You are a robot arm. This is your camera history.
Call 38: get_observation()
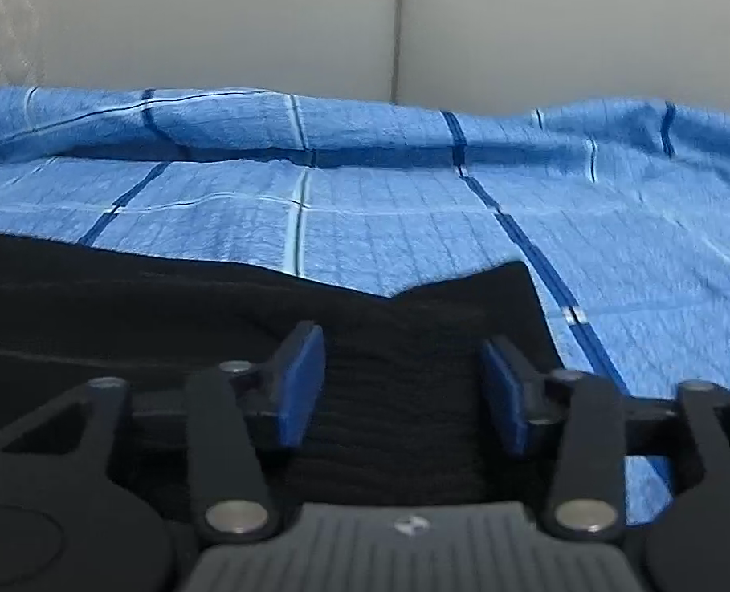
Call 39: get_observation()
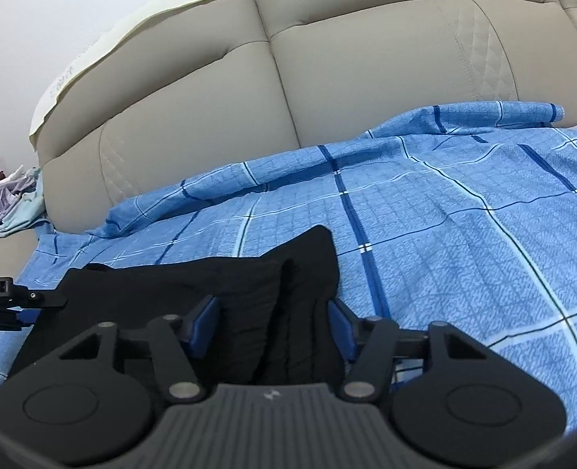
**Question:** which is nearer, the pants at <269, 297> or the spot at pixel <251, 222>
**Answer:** pants at <269, 297>

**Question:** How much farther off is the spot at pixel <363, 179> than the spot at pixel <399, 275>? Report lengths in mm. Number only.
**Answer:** 153

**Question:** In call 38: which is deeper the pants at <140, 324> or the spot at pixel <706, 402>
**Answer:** pants at <140, 324>

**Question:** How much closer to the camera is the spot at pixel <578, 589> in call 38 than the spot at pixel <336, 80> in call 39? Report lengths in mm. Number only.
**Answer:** 364

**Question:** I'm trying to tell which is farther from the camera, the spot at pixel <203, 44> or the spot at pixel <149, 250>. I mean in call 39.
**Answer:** spot at pixel <203, 44>

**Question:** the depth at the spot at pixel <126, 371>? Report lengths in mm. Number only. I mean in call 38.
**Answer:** 143

